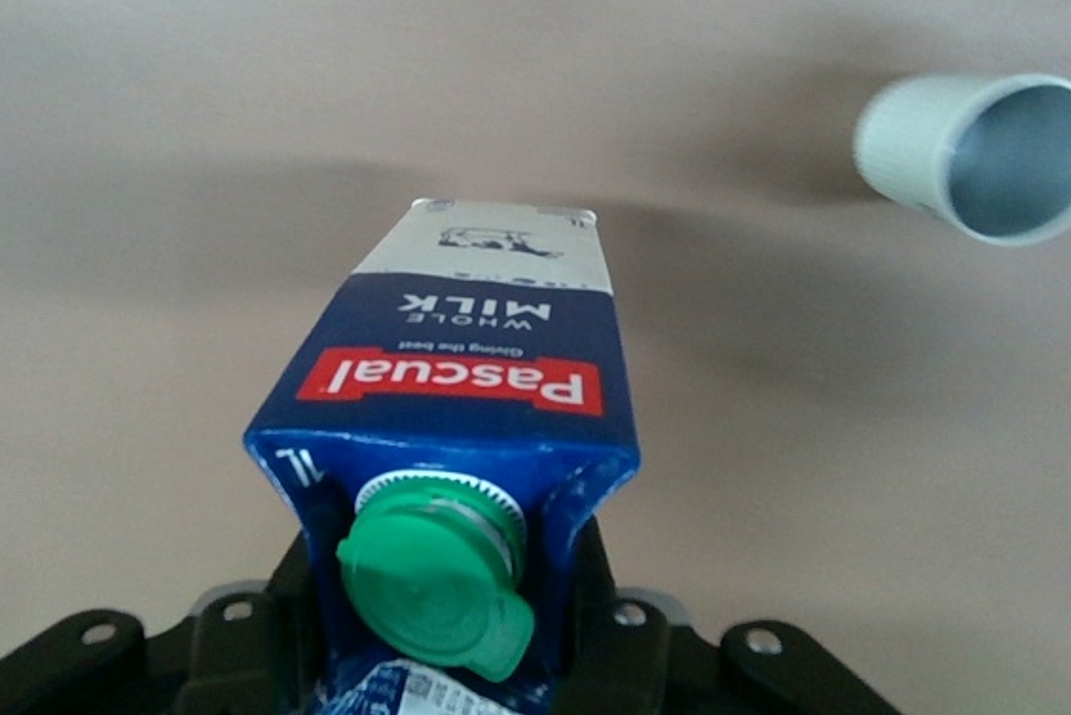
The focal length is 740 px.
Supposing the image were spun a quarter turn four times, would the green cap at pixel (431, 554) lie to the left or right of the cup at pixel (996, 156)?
left
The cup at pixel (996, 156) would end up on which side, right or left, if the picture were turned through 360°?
right
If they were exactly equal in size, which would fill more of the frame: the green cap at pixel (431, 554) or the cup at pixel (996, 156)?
the green cap
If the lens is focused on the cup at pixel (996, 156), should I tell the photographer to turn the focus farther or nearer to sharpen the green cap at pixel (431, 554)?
nearer
